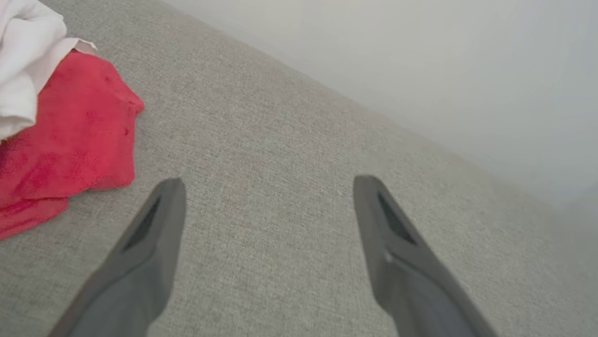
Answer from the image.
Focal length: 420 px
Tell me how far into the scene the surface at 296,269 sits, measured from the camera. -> Approximately 24.6 cm.
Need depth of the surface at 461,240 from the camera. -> 34.7 cm or so.
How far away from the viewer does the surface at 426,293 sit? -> It's roughly 7.5 cm from the lens.
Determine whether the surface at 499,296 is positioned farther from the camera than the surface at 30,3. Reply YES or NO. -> YES
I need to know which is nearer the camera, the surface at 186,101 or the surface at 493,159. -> That's the surface at 186,101.
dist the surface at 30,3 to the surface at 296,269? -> Just about 20.4 cm.
